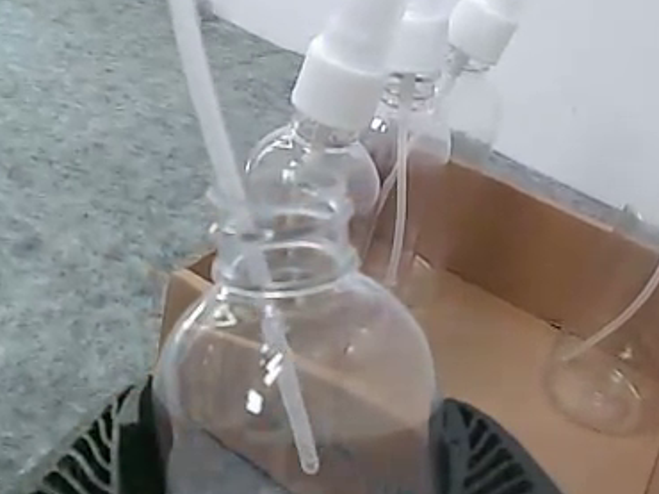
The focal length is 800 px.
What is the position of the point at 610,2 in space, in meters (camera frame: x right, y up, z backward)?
(0.162, 0.141, -0.470)

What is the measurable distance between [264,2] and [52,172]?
0.917ft

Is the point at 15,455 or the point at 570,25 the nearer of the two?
the point at 15,455

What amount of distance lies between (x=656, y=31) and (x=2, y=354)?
0.386 m

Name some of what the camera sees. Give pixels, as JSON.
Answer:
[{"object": "clear open bottle", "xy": [298, 357]}]

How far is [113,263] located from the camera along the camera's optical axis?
340 millimetres

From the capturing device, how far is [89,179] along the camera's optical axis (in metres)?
0.382

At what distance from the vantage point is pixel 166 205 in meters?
0.377

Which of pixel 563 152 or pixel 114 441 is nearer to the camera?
pixel 114 441

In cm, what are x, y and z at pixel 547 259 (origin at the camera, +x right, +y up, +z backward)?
(9.8, -0.6, -36.2)

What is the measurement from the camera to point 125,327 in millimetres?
313

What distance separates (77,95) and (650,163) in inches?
13.40

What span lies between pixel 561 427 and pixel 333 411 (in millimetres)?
238

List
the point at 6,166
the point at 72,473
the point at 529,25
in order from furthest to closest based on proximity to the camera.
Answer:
the point at 529,25 > the point at 6,166 > the point at 72,473

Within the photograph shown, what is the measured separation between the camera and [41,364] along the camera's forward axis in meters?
0.285

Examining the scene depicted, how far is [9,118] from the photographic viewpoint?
40.6cm

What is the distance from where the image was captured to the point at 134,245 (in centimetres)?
35.2

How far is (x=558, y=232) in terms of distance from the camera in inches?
13.88
